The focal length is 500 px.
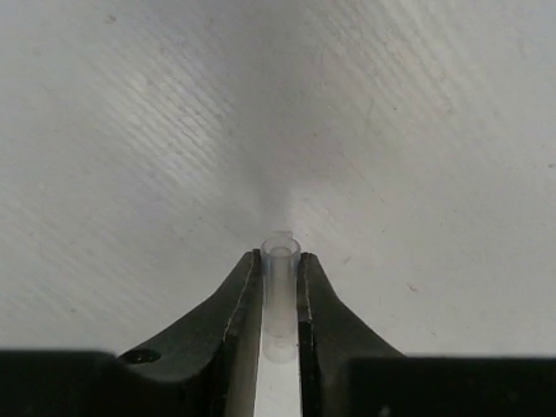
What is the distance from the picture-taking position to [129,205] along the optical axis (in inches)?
7.08

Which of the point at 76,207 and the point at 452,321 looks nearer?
the point at 76,207

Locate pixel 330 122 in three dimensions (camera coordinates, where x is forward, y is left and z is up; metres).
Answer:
(0.167, -0.018, 0.029)

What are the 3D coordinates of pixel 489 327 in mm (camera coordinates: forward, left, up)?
(204, -89, -50)

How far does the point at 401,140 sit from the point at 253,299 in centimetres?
8.7

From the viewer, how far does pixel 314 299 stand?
0.340ft

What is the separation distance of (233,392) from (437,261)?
13.0 cm

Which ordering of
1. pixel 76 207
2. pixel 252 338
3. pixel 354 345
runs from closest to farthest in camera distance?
pixel 354 345 → pixel 252 338 → pixel 76 207

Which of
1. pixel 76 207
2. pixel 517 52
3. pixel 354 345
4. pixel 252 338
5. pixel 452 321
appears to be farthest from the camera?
pixel 452 321

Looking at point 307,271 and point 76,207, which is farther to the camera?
point 76,207

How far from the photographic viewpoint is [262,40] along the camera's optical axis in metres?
0.16

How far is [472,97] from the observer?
0.16 metres

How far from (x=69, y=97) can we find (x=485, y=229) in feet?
0.50

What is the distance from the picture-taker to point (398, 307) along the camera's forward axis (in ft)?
0.65

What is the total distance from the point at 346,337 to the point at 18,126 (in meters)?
0.14

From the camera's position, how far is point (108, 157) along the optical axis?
0.17 meters

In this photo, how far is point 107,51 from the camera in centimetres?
15.7

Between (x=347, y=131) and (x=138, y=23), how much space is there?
7.5 cm

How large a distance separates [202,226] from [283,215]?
1.16 inches

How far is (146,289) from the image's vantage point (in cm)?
19.5

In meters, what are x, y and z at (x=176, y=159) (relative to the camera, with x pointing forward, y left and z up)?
(0.173, 0.035, 0.017)

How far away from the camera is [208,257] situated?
0.19 meters

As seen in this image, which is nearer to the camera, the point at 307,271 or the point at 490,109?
the point at 307,271
